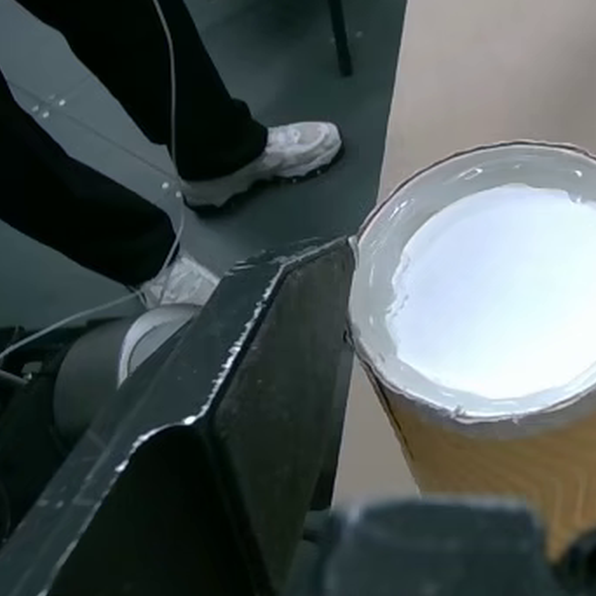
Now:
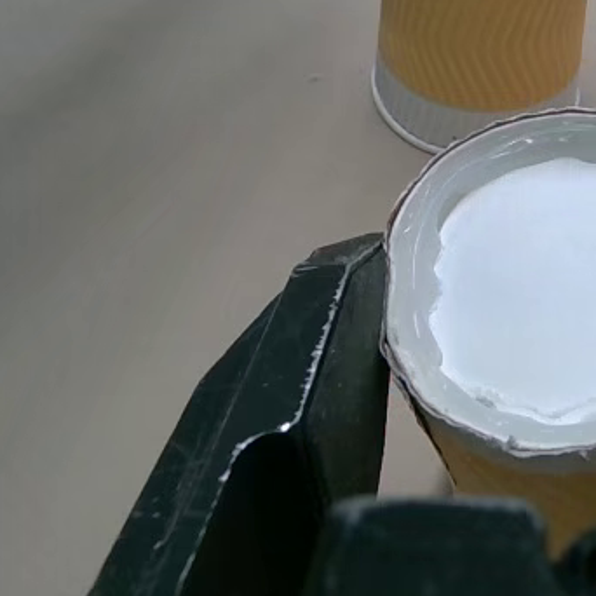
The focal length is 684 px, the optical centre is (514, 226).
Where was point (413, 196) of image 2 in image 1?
moved
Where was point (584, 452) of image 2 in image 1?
moved
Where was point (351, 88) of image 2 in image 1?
out of view
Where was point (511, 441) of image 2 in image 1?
moved
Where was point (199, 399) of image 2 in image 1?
on the gripper
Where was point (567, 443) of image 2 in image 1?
moved
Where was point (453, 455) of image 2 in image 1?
on the gripper
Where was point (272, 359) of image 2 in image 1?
on the gripper
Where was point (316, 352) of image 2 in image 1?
on the gripper
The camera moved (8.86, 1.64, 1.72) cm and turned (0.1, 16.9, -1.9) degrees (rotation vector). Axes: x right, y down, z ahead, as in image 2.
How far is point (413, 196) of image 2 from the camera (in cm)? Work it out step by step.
Same point in image 1: it moved, so can't triangulate
Depth by eye ≈ 10.2 cm
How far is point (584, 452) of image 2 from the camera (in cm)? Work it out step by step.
Same point in image 1: it moved, so can't triangulate
Depth by eye ≈ 7.7 cm
